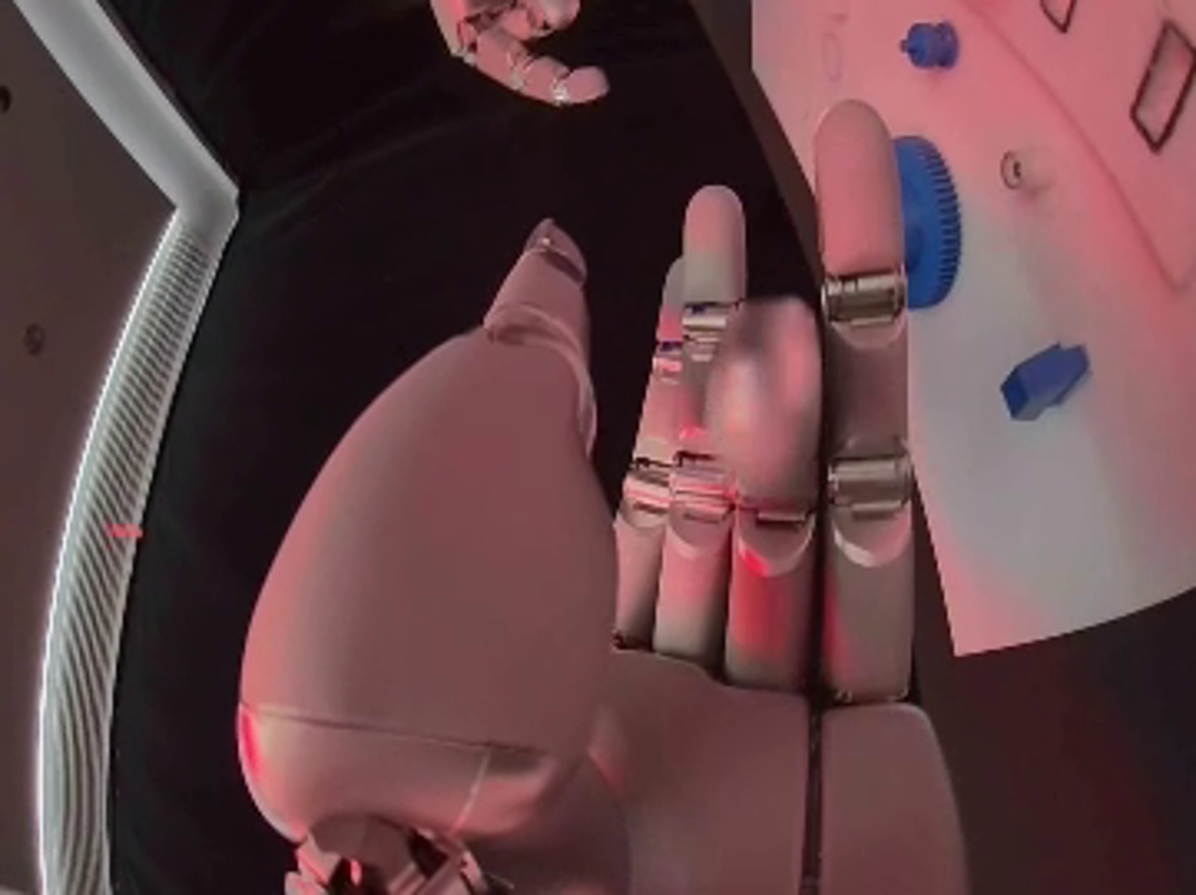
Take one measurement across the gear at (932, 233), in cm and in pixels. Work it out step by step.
Physical size ≈ 5.7 cm
Opposite edges: (923, 138), (939, 303)
Size in the image = √((939 - 923)² + (303 - 138)²) = 166 px
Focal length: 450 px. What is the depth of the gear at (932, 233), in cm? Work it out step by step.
Distance from the camera = focal length · physical size / size in the image = 450 · 5.7 / 166 = 15.5 cm
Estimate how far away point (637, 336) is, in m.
0.702
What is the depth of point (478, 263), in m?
0.878
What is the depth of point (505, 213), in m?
0.917
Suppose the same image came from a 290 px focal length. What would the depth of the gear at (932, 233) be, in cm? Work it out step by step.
Distance from the camera = focal length · physical size / size in the image = 290 · 5.7 / 166 = 10.0 cm
